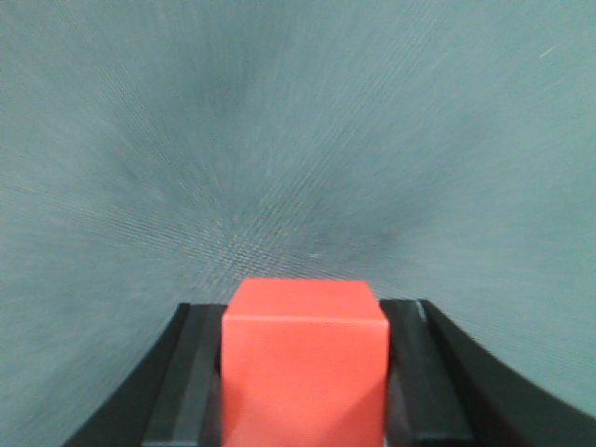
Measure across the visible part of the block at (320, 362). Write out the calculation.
True size ≈ 3.4 cm
Opposite edges: (219, 361), (389, 364)
Size in pixels = √((389 − 219)² + (364 − 361)²) = 170 px
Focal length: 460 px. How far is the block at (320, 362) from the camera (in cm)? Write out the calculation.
Distance = focal length × true size / size in pixels = 460 × 3.4 / 170 = 9.2 cm
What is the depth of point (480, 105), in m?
0.197
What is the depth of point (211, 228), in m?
0.179
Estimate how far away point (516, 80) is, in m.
0.200
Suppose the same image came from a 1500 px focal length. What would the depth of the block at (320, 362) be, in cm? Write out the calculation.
Distance = focal length × true size / size in pixels = 1500 × 3.4 / 170 = 30.0 cm
